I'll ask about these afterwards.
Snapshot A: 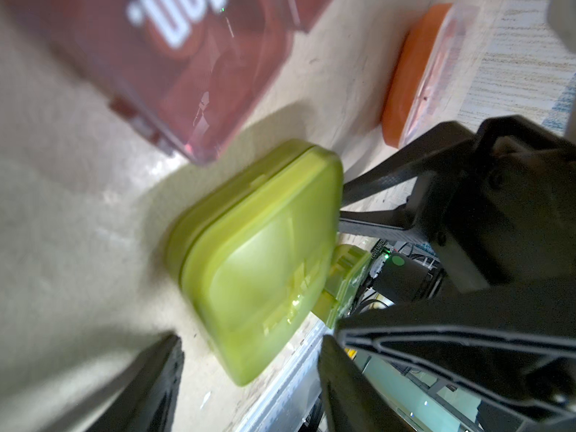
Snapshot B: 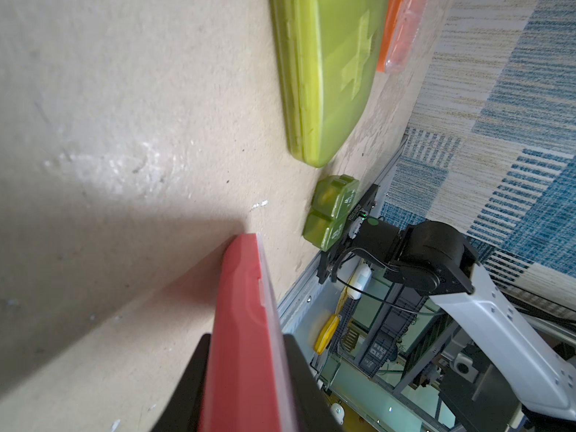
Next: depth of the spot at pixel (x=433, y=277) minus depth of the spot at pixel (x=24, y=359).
11.1 inches
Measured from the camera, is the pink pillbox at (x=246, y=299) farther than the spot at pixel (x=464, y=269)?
nope
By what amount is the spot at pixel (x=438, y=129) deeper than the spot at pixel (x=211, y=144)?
19.4 inches
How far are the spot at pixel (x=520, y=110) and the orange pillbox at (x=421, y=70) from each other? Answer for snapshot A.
18.8 inches
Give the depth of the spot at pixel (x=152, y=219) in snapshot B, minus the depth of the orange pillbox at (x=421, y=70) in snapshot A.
-2.3 inches
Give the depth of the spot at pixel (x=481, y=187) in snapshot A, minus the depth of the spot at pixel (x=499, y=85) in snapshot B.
-14.2 inches
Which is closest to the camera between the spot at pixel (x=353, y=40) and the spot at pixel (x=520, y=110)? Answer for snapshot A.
the spot at pixel (x=353, y=40)
